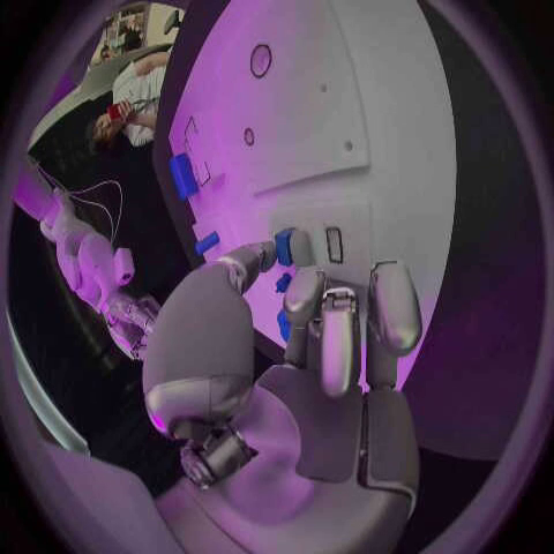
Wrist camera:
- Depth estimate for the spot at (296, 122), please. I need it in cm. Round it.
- approximately 8 cm
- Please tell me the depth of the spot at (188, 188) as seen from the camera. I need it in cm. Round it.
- approximately 21 cm
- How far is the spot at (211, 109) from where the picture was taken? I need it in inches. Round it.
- approximately 5 in
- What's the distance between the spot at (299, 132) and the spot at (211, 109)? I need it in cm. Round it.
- approximately 11 cm
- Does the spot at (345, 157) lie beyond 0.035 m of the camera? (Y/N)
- Y
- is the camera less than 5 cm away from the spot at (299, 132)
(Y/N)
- N
